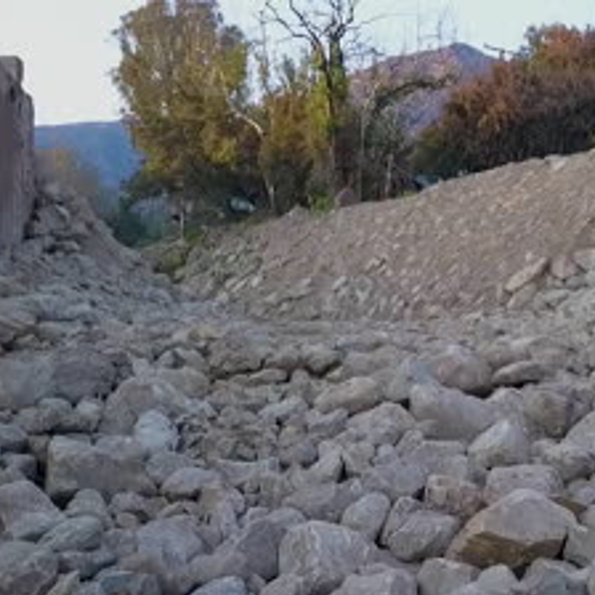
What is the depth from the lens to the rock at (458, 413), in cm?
320.3
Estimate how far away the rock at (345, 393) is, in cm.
339.1
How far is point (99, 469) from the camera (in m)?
2.834
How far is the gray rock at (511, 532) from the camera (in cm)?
240.2
